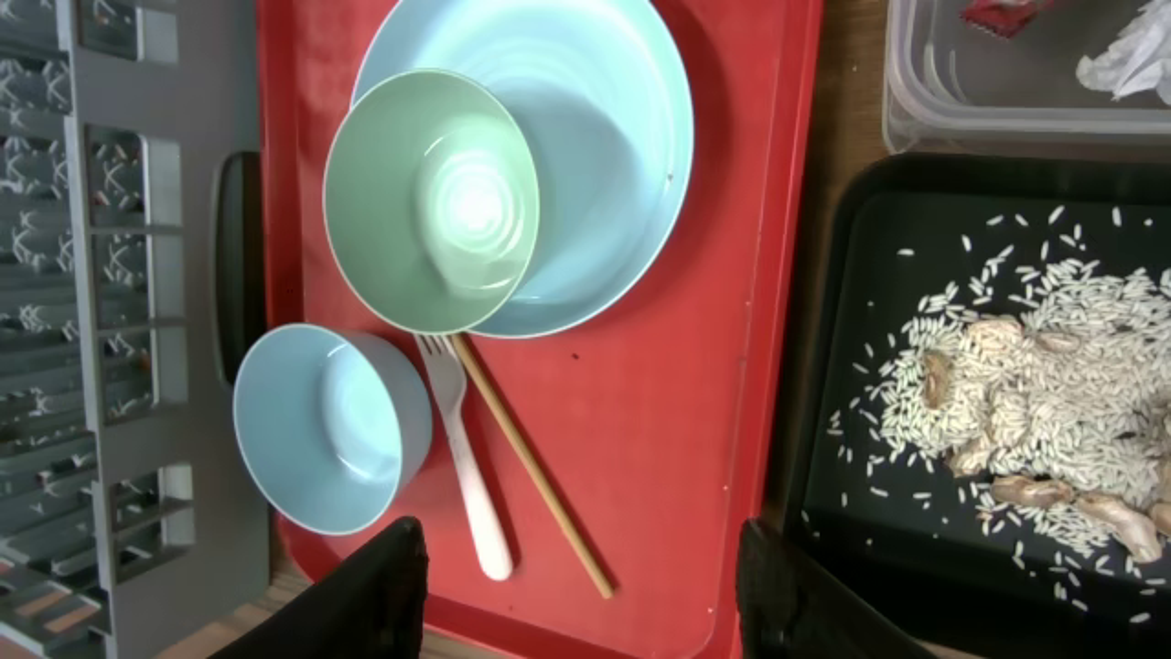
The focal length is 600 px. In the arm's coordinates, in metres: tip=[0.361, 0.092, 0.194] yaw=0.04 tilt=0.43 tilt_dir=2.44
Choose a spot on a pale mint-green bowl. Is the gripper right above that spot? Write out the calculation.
Pale mint-green bowl: pixel (432, 198)
Going straight down, the gripper lands at: (718, 346)
Error right in the picture ≈ -0.153 m
Error up in the picture ≈ 0.072 m
Picture right, in the arm's axes = (cos(yaw), sin(yaw)) = (cos(0.04), sin(0.04)) = (0.999, 0.040)
Picture up, in the arm's axes = (-sin(yaw), cos(yaw)) = (-0.040, 0.999)
Move = error right × picture right + error up × picture up = -0.153 × (0.999, 0.040) + 0.072 × (-0.040, 0.999) = (-0.156, 0.066) m
Goal = tip + move = (0.361, 0.092) + (-0.156, 0.066) = (0.205, 0.158) m
Distance to move = √((-0.156)² + 0.066²) = 0.169 m
Lined up (within 0.02 m)? 0.169 ≥ 0.02, so no
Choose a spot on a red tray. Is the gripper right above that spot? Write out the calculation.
Red tray: pixel (641, 392)
Going straight down, the gripper lands at: (718, 346)
Error right in the picture ≈ -0.038 m
Error up in the picture ≈ -0.025 m
Picture right, in the arm's axes = (cos(yaw), sin(yaw)) = (cos(0.04), sin(0.04)) = (0.999, 0.040)
Picture up, in the arm's axes = (-sin(yaw), cos(yaw)) = (-0.040, 0.999)
Move = error right × picture right + error up × picture up = -0.038 × (0.999, 0.040) + (-0.025) × (-0.040, 0.999) = (-0.037, -0.026) m
Goal = tip + move = (0.361, 0.092) + (-0.037, -0.026) = (0.324, 0.066) m
Distance to move = √((-0.037)² + (-0.026)²) = 0.045 m
Lined up (within 0.02 m)? 0.045 ≥ 0.02, so no
